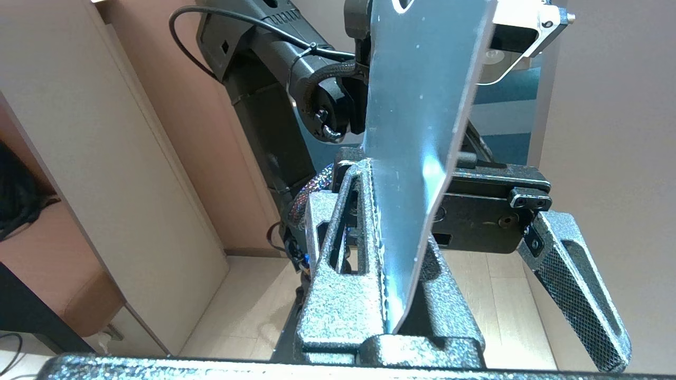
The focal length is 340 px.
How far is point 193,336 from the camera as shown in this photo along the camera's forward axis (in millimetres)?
1023

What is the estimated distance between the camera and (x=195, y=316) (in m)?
1.05

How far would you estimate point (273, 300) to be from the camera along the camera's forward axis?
3.417 feet

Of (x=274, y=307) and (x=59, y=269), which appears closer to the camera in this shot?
(x=59, y=269)

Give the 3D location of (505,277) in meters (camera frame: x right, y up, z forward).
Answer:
(0.534, -0.273, 1.092)

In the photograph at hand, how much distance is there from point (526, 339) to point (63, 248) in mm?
1266

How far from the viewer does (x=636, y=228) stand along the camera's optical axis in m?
0.55

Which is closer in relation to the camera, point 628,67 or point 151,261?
point 628,67

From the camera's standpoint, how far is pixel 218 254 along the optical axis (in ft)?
3.78

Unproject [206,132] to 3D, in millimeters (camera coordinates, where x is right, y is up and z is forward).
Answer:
(-376, 171, 954)

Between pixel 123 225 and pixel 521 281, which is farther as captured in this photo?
pixel 521 281

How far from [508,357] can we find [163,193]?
1053 millimetres

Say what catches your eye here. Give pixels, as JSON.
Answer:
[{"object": "blue sheet", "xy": [416, 158]}]

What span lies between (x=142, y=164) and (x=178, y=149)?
12.4cm

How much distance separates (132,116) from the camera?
34.46 inches

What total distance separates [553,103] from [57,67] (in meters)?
1.14

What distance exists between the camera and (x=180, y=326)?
99.5 centimetres

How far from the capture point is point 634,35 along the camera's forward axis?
519 mm
